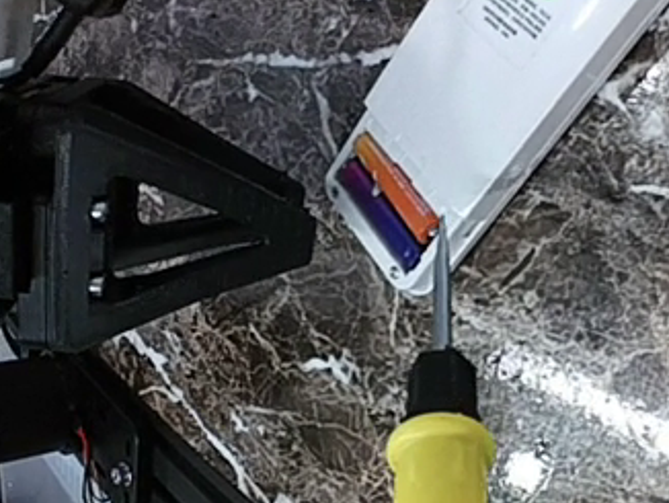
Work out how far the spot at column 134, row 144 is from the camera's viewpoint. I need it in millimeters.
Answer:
183 millimeters
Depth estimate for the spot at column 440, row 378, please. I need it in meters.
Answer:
0.120 meters
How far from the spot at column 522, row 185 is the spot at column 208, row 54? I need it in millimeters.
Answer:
175 millimeters
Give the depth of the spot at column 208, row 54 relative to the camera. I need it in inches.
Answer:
12.2 inches
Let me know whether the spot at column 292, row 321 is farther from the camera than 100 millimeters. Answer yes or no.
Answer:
yes
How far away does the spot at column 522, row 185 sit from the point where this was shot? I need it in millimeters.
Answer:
194 millimeters
